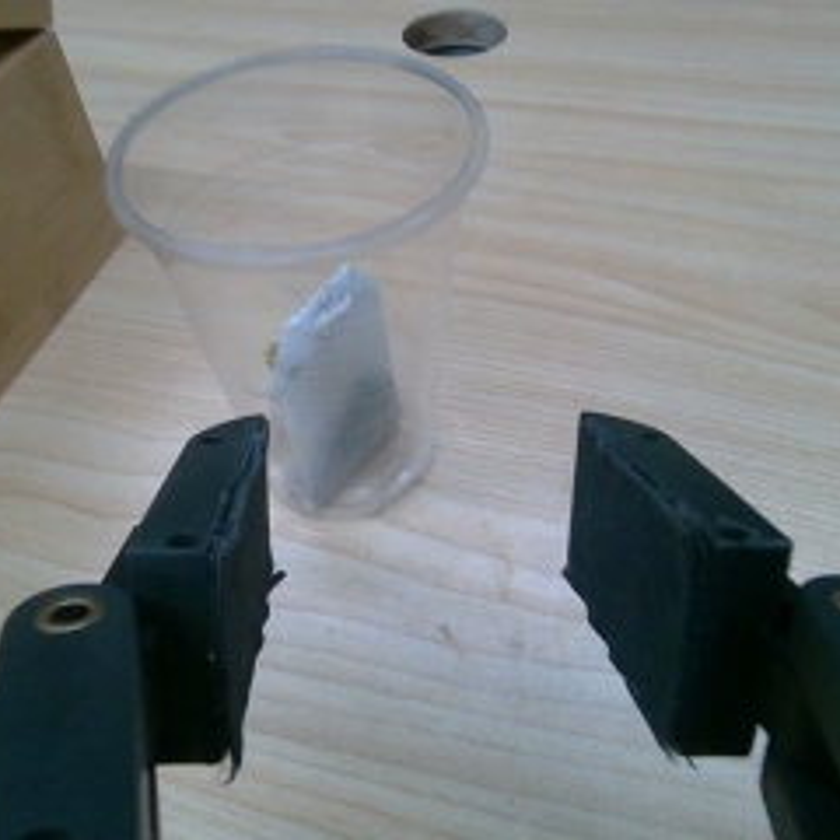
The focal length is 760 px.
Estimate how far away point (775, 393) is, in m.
0.21
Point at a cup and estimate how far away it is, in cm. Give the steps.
Position in the image: (295, 166)
Endpoints: (240, 61), (436, 401)
Size in pixels = √((436 − 240)² + (401 − 61)²) = 392 px
Actual size ≈ 8.4 cm
Distance = focal length × actual size ÷ size in pixels = 760 × 8.4 ÷ 392 = 16.3 cm
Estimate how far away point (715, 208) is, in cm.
26.4
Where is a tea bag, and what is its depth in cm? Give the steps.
Position in the image: (337, 404)
Endpoints: (270, 398), (394, 376)
Size in pixels = √((394 − 270)² + (398 − 376)²) = 126 px
Actual size ≈ 2.6 cm
Distance = focal length × actual size ÷ size in pixels = 760 × 2.6 ÷ 126 = 15.7 cm
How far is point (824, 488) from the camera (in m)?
0.19
